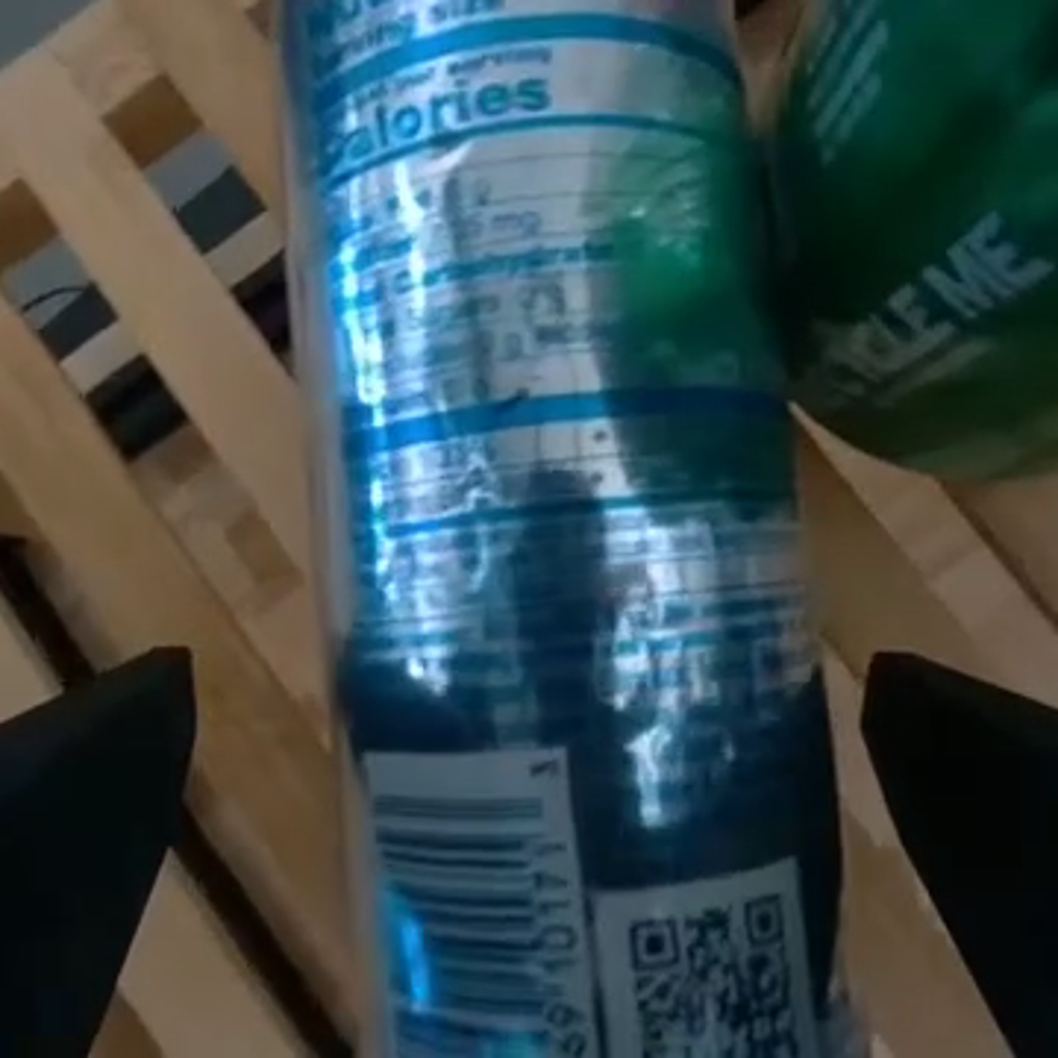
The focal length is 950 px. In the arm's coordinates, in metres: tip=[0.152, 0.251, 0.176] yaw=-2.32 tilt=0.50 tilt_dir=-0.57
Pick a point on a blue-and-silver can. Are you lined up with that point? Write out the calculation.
Blue-and-silver can: at (530, 504)
Spot straight below the gripper: (552, 703)
Gap right in the image ≈ -0.001 m
Gap up in the image ≈ 0.018 m
Image right, in the arm's axes = (cos(yaw), sin(yaw)) = (cos(-2.32), sin(-2.32)) = (-0.681, -0.732)
Image up, in the arm's axes = (-sin(yaw), cos(yaw)) = (0.732, -0.681)
Move = gap right × image right + gap up × image up = -0.001 × (-0.681, -0.732) + 0.018 × (0.732, -0.681) = (0.014, -0.012) m
Goal = tip + move = (0.152, 0.251) + (0.014, -0.012) = (0.166, 0.239) m
Length of the move = √(0.014² + (-0.012)²) = 0.018 m
Lined up (within 0.02 m)? 0.018 < 0.02, so yes
